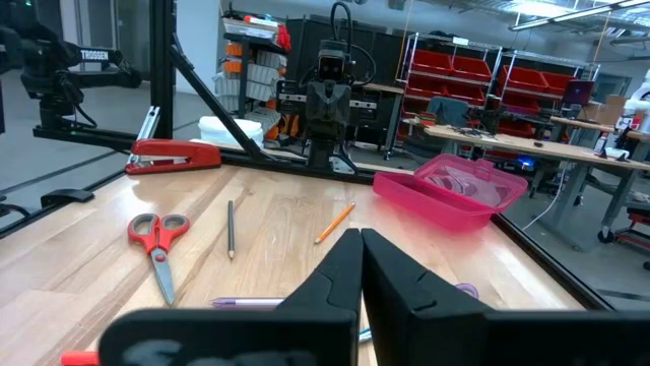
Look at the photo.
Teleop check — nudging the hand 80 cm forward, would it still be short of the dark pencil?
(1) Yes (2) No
(2) No
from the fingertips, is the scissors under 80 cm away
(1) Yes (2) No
(1) Yes
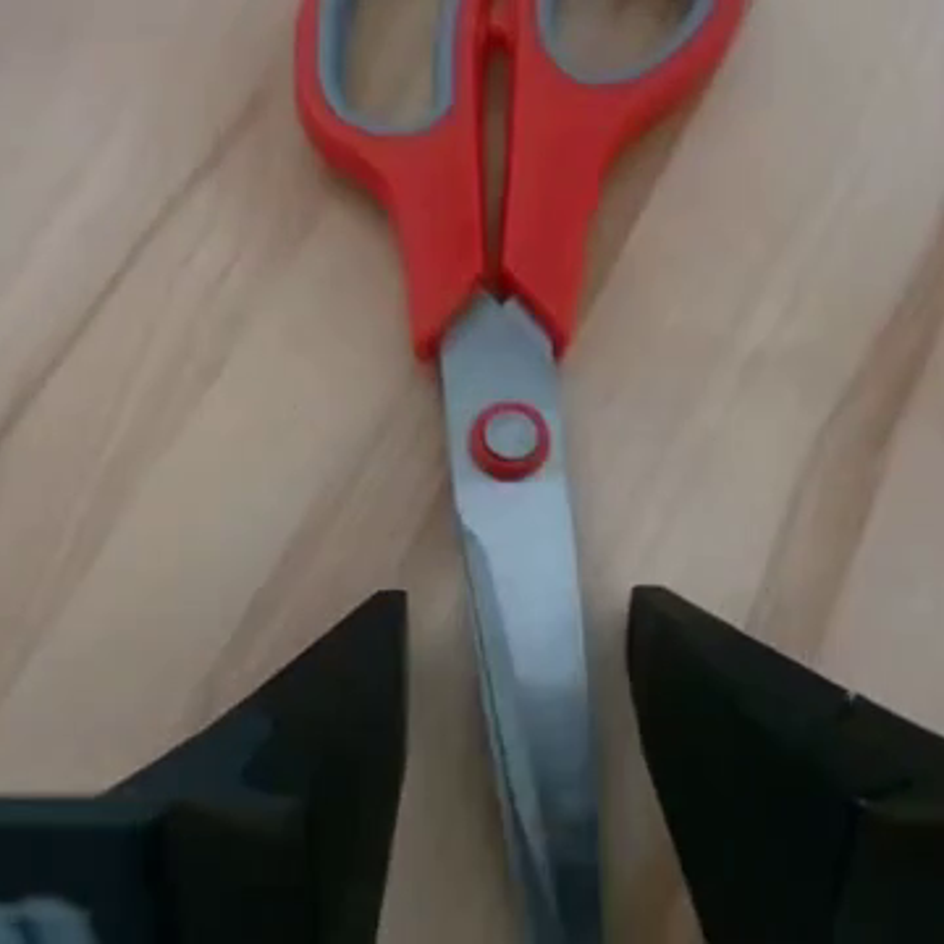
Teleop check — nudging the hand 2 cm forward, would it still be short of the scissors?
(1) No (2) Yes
(2) Yes
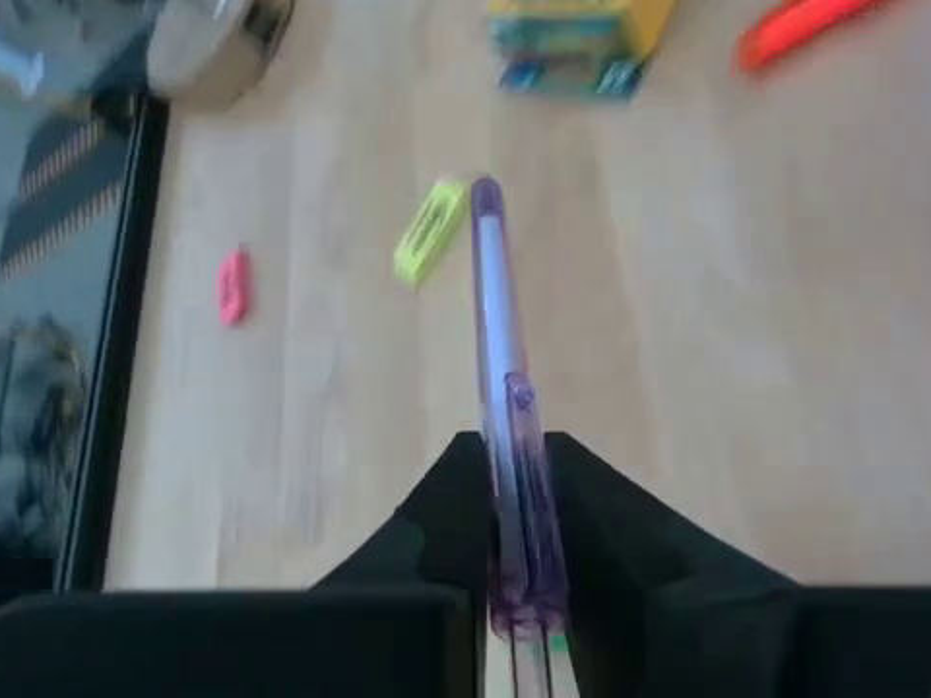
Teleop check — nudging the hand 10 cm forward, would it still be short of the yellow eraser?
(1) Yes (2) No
(1) Yes
